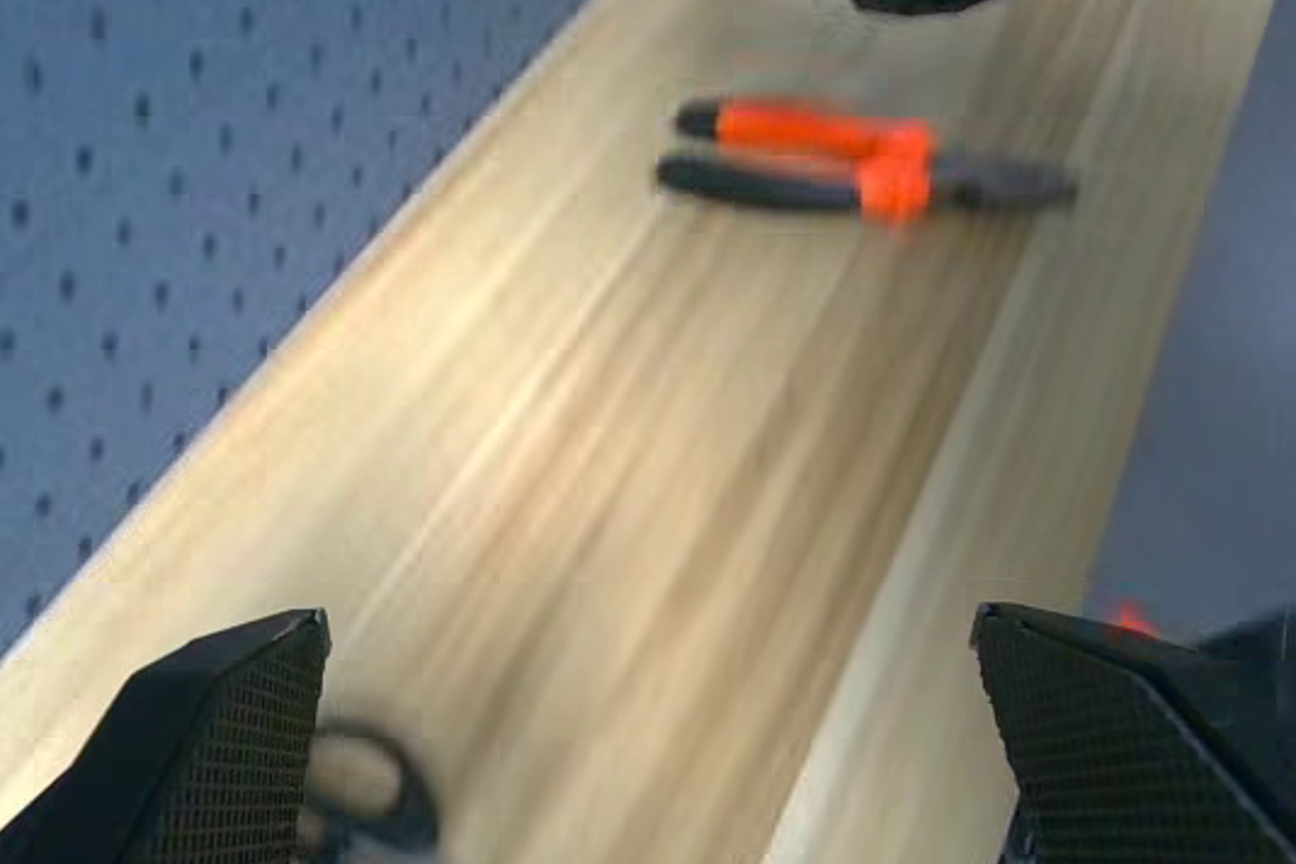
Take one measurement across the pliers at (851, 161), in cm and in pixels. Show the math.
Real size ~ 13.9 cm
Edge pixels: (714, 147), (1076, 184)
Apparent size = sqrt((1076 - 714)**2 + (184 - 147)**2) = 364 px
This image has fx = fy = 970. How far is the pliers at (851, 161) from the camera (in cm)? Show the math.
Depth = focal length * real size / apparent size = 970 * 13.9 / 364 = 37.0 cm
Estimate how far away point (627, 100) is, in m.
0.415
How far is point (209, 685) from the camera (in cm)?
7.6
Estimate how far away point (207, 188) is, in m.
0.297
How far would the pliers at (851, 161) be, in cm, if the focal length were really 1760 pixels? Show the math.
Depth = focal length * real size / apparent size = 1760 * 13.9 / 364 = 67.2 cm
